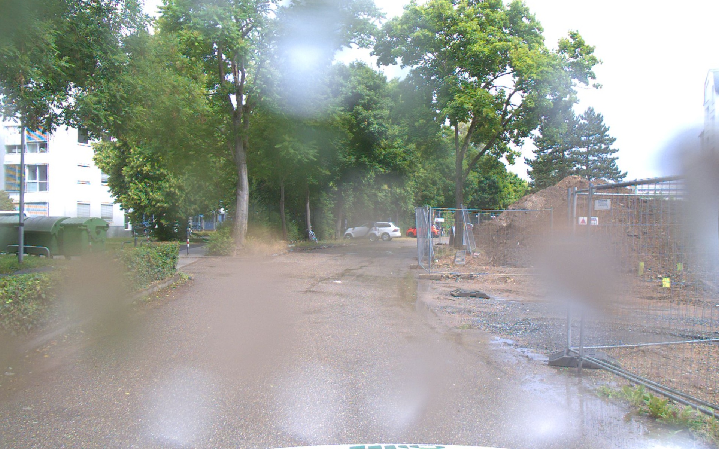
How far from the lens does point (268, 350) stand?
7792mm

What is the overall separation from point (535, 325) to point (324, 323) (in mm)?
3599

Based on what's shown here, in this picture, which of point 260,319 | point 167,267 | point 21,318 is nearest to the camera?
point 21,318

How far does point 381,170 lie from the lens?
3749 centimetres

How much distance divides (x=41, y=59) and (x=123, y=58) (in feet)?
9.41

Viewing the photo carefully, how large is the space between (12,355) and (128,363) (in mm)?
1154

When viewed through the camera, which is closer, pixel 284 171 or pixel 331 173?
pixel 284 171

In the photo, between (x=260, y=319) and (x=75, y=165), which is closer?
(x=260, y=319)

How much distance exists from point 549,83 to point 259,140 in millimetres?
13368

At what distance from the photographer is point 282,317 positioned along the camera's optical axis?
34.2 feet

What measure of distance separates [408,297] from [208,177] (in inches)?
520

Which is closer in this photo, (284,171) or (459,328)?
(459,328)

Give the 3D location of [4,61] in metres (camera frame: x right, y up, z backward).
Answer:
(-3.73, 1.57, -6.24)

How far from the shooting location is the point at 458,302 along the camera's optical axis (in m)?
13.0

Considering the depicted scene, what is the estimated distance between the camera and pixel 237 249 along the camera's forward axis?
2392 cm

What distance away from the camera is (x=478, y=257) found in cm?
2334

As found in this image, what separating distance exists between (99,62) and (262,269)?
1194 centimetres

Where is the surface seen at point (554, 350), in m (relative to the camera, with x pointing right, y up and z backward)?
(2.53, -1.66, -8.11)

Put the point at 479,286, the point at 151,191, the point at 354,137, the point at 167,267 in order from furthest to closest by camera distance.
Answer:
the point at 151,191, the point at 354,137, the point at 479,286, the point at 167,267

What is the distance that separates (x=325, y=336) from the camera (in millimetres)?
8842

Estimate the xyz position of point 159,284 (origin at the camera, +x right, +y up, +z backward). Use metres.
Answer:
(-4.60, -1.35, -13.52)

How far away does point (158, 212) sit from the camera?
37686 millimetres

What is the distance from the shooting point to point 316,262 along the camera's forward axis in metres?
24.3
